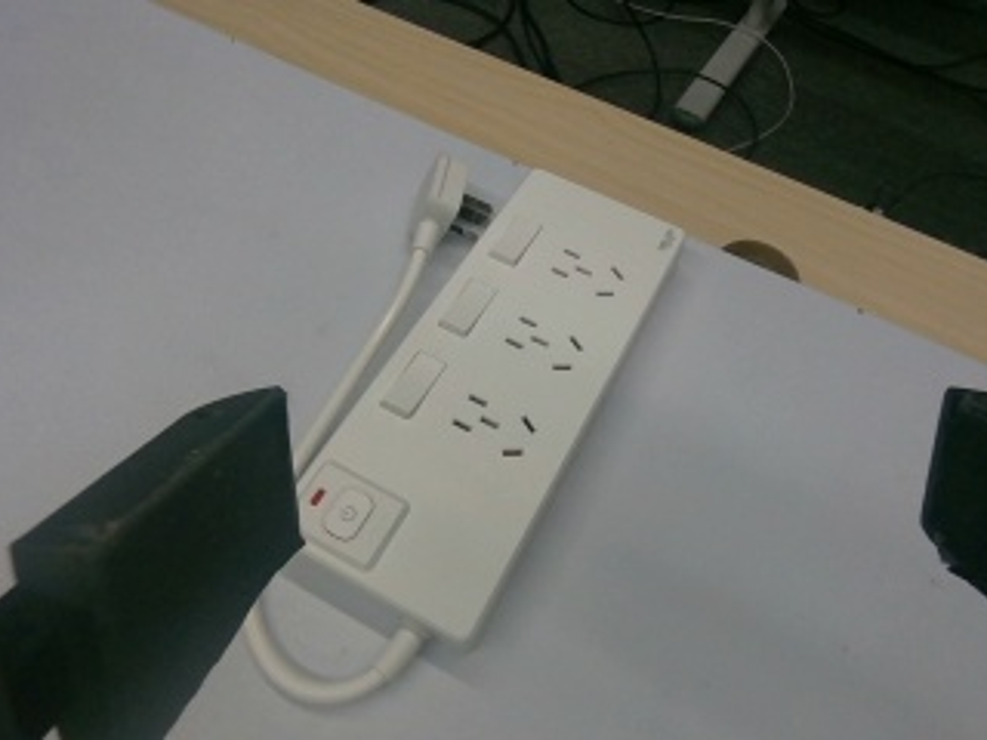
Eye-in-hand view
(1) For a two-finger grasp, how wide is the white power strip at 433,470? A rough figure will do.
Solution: About 8 centimeters.
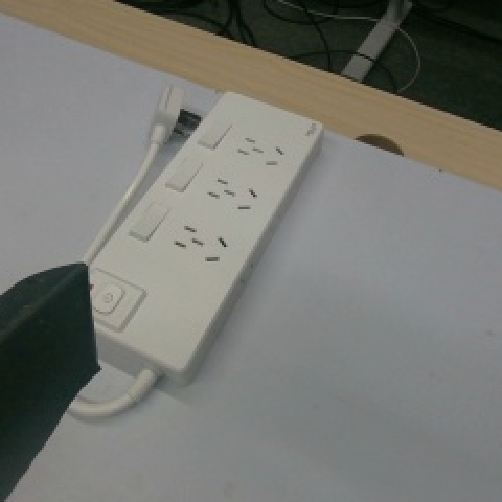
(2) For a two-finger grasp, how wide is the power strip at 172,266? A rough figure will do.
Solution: About 9 centimeters.
